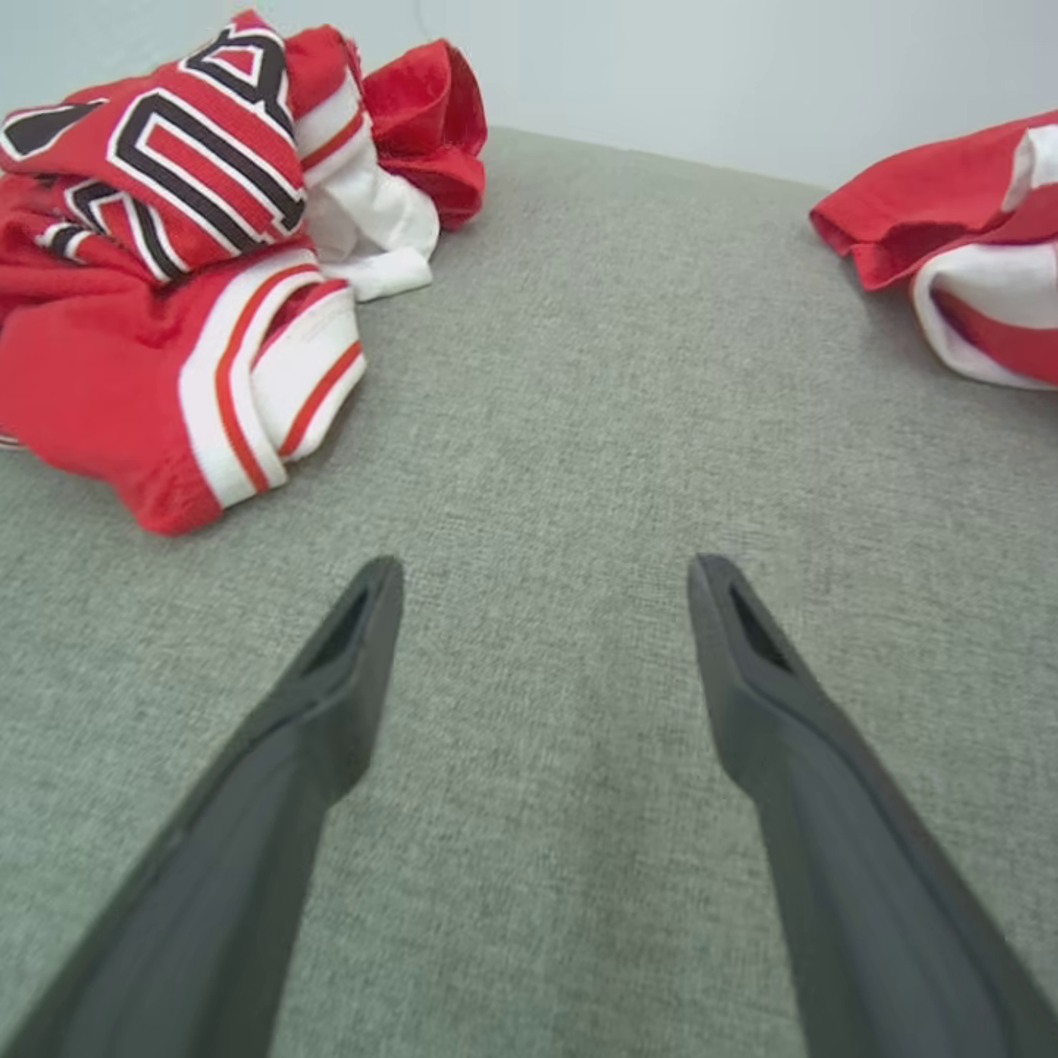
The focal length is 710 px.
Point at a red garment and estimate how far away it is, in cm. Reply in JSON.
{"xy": [420, 93], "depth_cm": 25.2}
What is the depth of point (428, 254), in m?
0.250
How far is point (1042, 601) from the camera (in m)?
0.168
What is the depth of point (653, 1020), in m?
0.119
